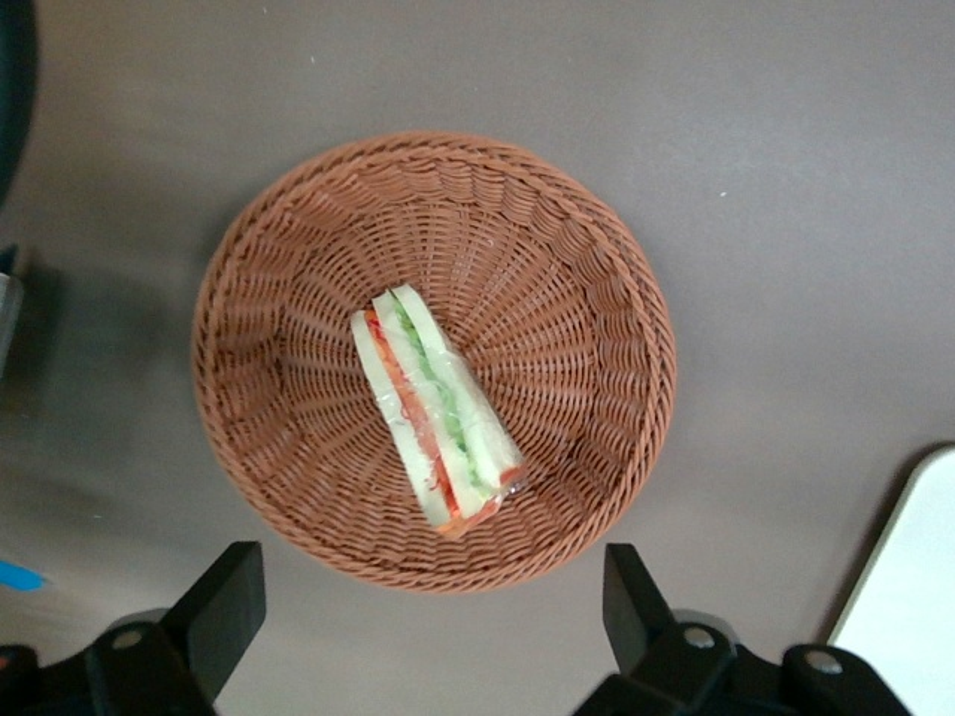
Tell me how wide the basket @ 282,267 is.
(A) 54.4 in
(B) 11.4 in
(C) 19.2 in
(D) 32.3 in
(B)
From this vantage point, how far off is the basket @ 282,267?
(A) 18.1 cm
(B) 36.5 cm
(B)
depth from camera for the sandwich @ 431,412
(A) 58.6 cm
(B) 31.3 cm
(B)
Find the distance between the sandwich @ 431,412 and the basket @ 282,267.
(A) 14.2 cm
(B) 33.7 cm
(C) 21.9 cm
(A)
